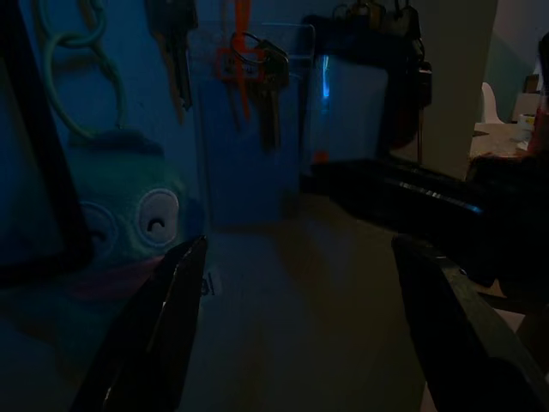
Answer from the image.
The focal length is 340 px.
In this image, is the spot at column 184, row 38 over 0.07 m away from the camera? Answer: yes
